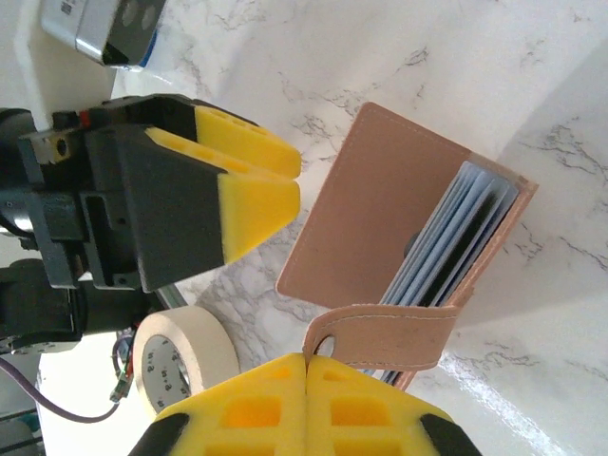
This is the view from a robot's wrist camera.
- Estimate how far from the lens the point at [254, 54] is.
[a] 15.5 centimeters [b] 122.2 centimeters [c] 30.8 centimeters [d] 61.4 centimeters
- c
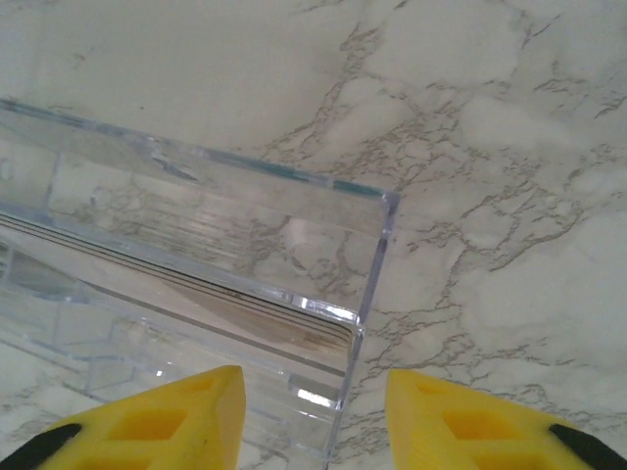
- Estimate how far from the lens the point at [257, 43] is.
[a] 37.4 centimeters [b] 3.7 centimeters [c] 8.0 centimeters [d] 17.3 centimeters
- d
